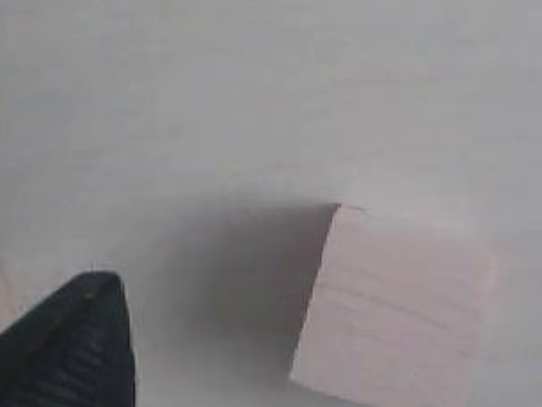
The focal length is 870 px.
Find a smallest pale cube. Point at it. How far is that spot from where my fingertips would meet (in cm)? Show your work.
Where the fingertips would meet: pixel (394, 330), depth: about 12.0 cm
Smallest pale cube: pixel (404, 292), depth: about 20.2 cm
Ahead = object depth - fingertip depth = 20.2 - 12.0 = 8.2 cm
Right of the fingertips: about 0.3 cm
Down from the fingertips: about 1.4 cm
Straight-line distance = sqrt(ahead^2 + right^2 + down^2) = sqrt(8.2^2 + 0.3^2 + 1.4^2) = 8.3 cm
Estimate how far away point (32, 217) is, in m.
0.245
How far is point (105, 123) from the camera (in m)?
0.246
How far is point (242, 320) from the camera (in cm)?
24.1
